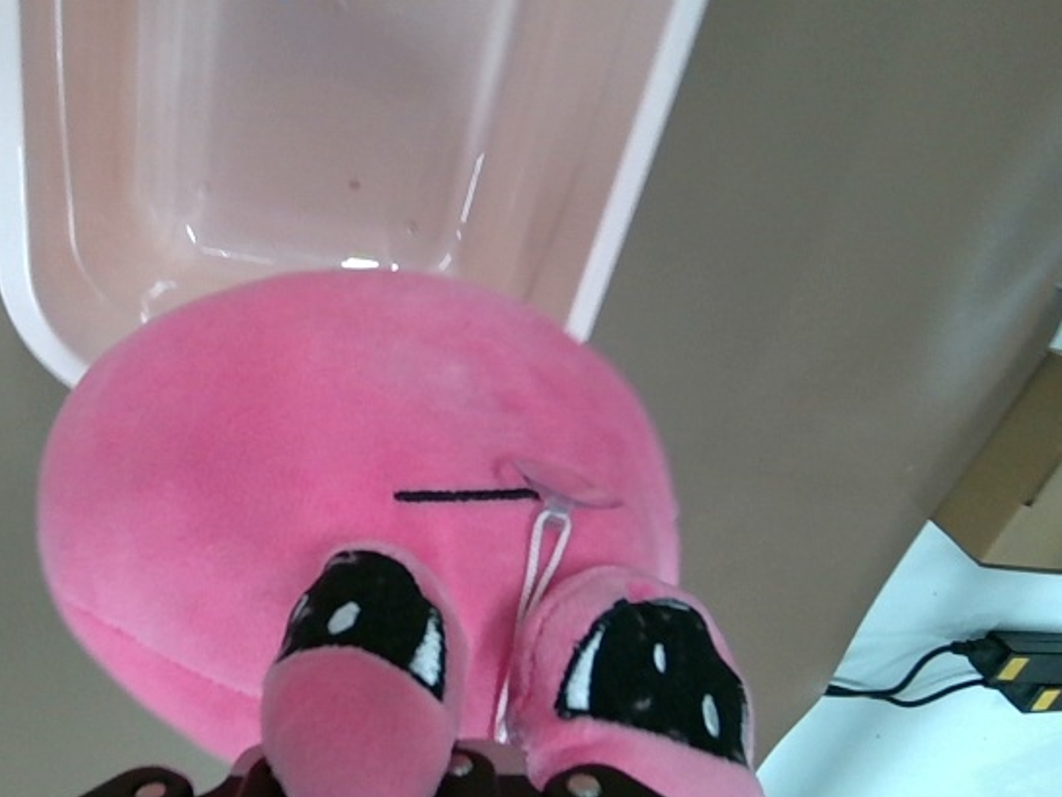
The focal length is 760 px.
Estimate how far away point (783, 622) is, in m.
0.672
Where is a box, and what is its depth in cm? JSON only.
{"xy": [1004, 510], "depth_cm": 59.2}
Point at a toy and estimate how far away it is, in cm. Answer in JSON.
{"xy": [356, 510], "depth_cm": 18.2}
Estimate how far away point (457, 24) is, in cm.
38.2
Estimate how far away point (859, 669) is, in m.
0.728
